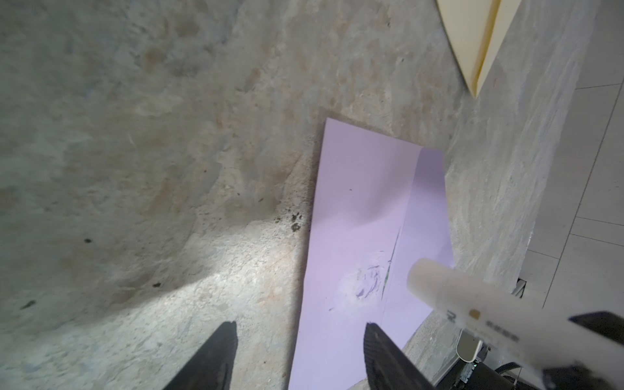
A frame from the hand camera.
If a cursor moved straight across the picture from right to left, would it pass the white glue stick located at [549, 343] before the purple envelope located at [380, 214]? Answer: Yes
Moving straight from the camera at a steady speed, which of the white glue stick located at [549, 343] or the purple envelope located at [380, 214] would be reached sooner? Answer: The white glue stick
Which way could the white glue stick located at [549, 343] slide in the image and risk hitting the purple envelope located at [380, 214], left or right? Answer: Left
